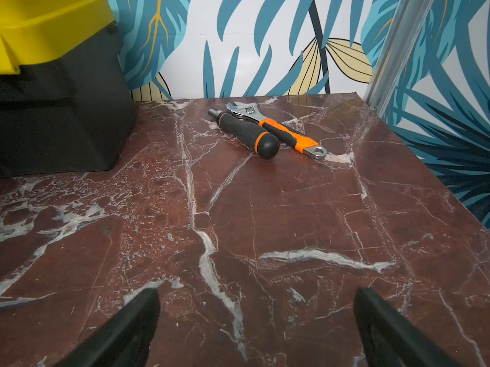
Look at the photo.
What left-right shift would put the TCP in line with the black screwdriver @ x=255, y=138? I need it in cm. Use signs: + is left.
0.2
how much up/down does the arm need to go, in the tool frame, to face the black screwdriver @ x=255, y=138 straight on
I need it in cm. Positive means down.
-1.0
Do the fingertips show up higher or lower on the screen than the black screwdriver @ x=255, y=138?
lower
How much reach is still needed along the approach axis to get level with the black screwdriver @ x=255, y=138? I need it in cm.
21.5
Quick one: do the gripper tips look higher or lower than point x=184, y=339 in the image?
higher
